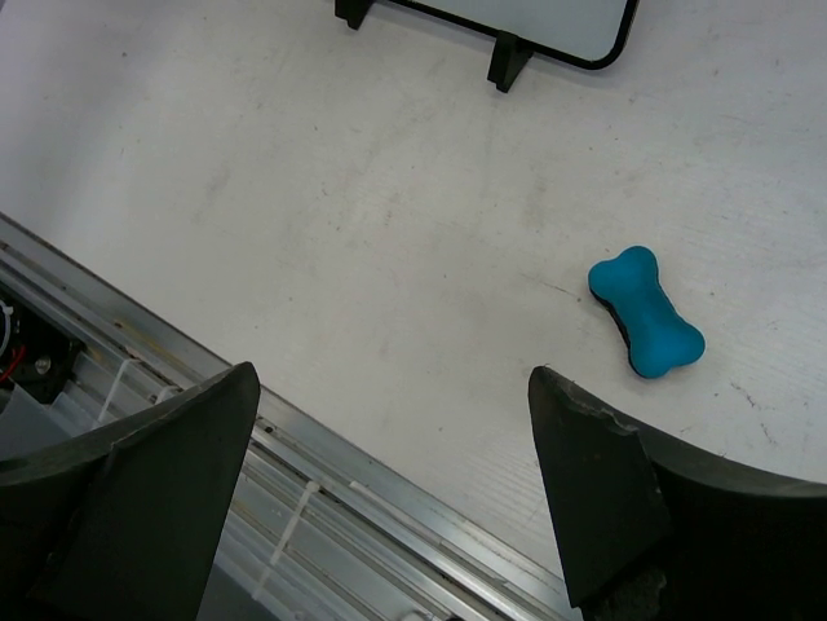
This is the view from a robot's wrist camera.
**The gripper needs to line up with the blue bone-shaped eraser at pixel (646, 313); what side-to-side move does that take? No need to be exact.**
13 cm to the right

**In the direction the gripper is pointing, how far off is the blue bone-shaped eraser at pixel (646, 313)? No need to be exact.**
10 cm

